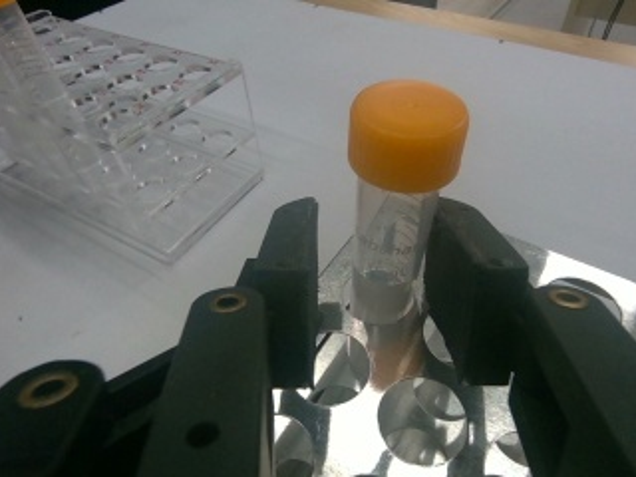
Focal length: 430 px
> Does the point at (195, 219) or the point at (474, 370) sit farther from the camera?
The point at (195, 219).
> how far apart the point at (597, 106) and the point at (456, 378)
Approx. 30.5 cm.
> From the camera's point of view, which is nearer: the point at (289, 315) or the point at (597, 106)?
The point at (289, 315).
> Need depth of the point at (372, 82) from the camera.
Approx. 34.2 cm.
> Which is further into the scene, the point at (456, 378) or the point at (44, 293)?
The point at (44, 293).
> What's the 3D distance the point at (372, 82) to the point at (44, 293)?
Approx. 26.4 cm.
